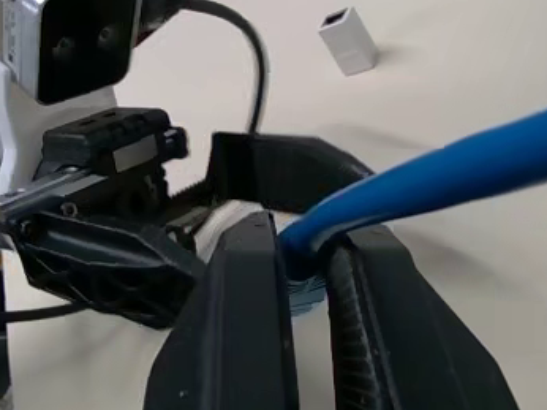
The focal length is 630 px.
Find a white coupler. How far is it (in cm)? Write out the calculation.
Location: (348, 41)
Endpoints: (331, 53), (368, 31)
Apparent span = √((368 - 331)² + (53 - 31)²) = 43 px
Physical span ≈ 2.3 cm
Depth = focal length · physical span / apparent span = 630 · 2.3 / 43 = 33.7 cm
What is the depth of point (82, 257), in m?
0.179
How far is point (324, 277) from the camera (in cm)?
9.0
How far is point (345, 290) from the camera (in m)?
0.078
